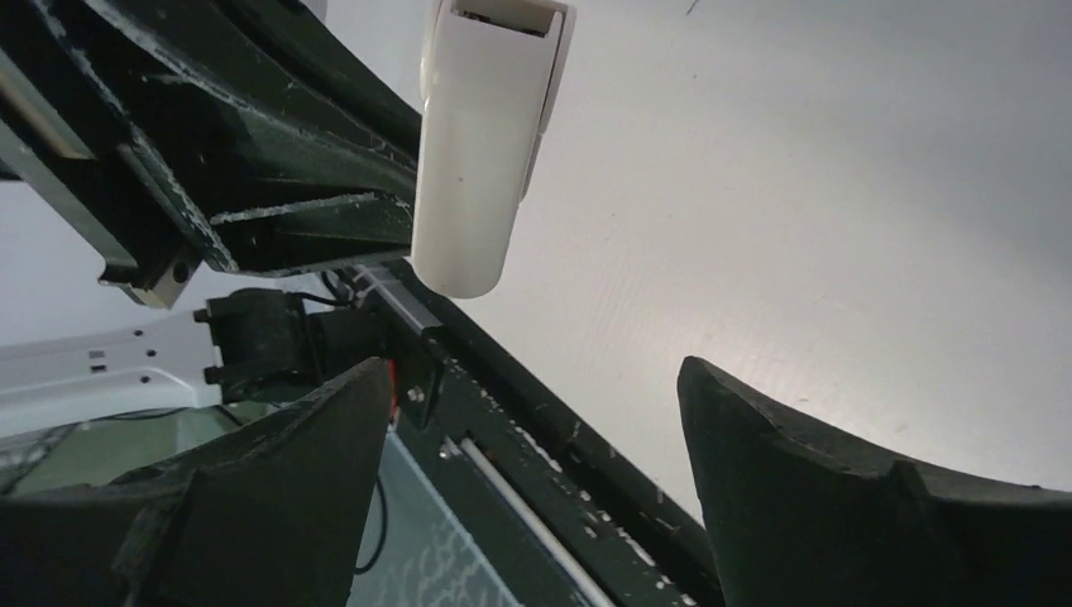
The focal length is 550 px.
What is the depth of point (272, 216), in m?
0.158
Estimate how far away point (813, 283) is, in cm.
22.8
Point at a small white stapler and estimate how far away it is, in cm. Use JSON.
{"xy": [497, 44], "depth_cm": 9.8}
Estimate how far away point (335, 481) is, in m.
0.107
